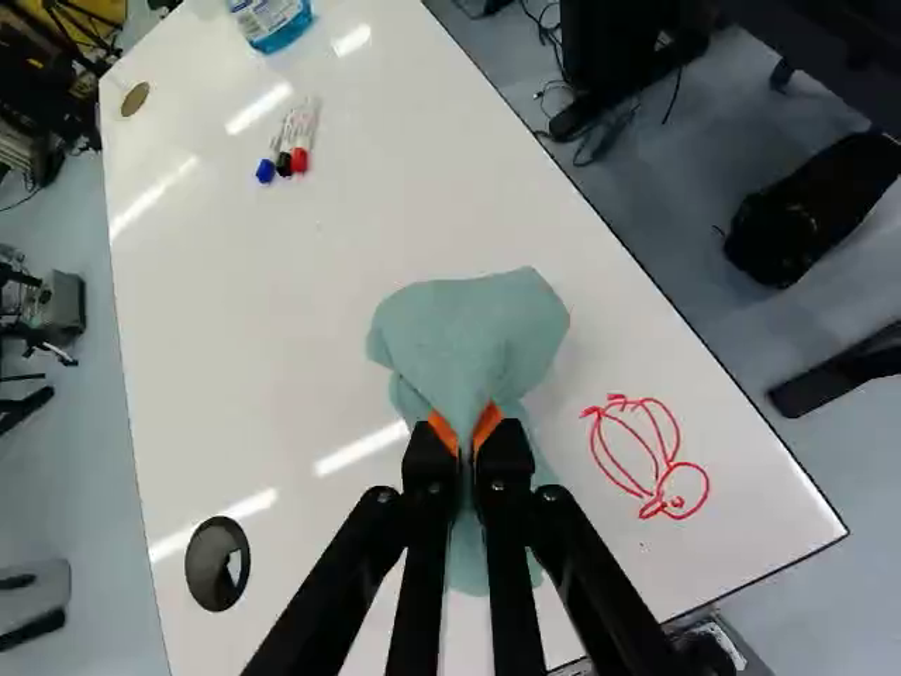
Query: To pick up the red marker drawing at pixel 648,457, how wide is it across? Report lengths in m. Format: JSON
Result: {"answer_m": 0.064}
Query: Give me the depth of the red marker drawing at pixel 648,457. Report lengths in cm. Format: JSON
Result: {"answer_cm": 25.7}
